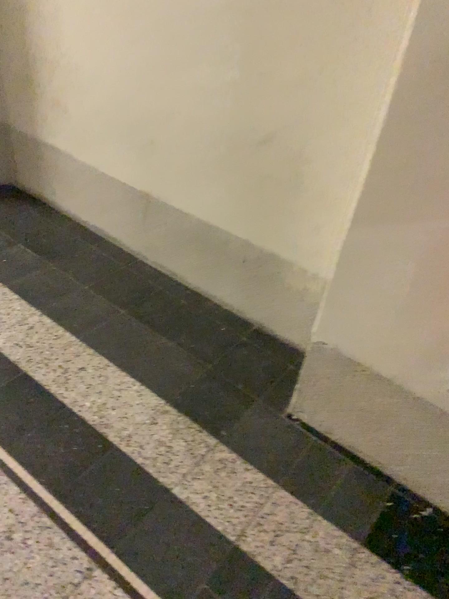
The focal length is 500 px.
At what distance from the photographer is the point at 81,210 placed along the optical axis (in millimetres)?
2193

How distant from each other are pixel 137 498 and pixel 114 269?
1.00 metres

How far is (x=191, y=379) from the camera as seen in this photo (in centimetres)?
158

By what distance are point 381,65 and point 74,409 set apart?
1.21 m

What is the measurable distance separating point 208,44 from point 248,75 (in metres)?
0.16

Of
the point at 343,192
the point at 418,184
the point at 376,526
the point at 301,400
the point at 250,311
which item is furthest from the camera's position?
the point at 250,311

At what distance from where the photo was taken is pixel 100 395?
1.48 m

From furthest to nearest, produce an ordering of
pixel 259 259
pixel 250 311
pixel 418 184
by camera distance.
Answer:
pixel 250 311 > pixel 259 259 > pixel 418 184

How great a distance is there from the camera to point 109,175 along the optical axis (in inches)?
78.0

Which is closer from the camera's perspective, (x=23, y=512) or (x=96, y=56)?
(x=23, y=512)

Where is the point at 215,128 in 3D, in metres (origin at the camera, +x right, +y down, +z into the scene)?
(-0.03, -0.52, 1.57)

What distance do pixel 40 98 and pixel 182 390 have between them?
138 cm

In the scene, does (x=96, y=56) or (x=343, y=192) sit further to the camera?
(x=96, y=56)

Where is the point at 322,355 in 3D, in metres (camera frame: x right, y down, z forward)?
(0.27, 0.17, 1.35)

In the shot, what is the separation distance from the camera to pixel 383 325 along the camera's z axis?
1185 millimetres

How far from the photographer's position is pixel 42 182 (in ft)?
7.56

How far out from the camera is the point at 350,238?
1143 mm

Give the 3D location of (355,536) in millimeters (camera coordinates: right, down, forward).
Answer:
(328, 603, 1235)

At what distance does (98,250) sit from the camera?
2094mm

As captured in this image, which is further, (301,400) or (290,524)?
(301,400)

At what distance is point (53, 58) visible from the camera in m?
1.90

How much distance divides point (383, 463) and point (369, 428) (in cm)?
11

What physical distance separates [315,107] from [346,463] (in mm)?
986
